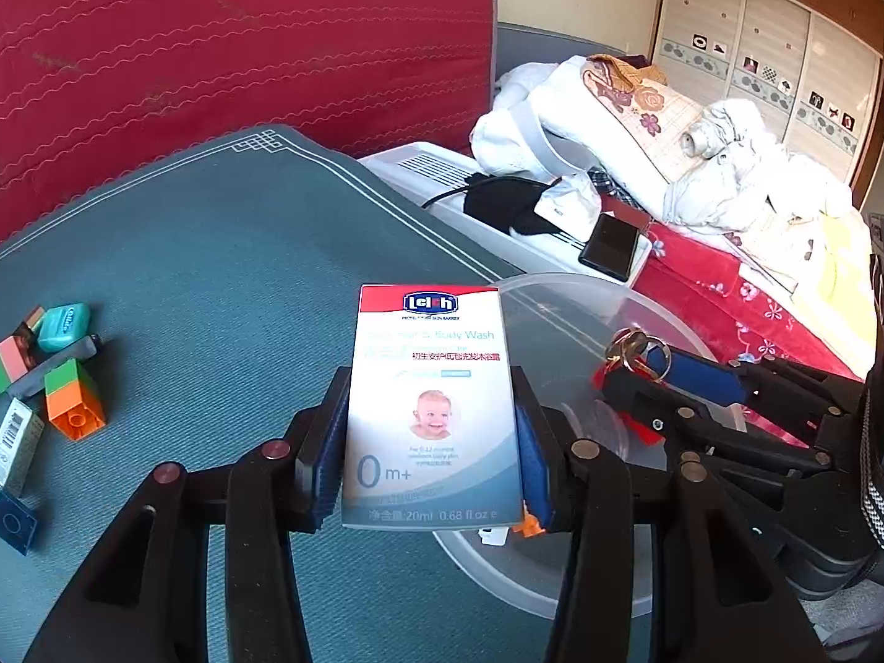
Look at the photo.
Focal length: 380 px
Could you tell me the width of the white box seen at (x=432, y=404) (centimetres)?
4.4cm
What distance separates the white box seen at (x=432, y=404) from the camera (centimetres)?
9.7cm
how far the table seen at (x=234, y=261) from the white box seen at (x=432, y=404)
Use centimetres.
25.9cm
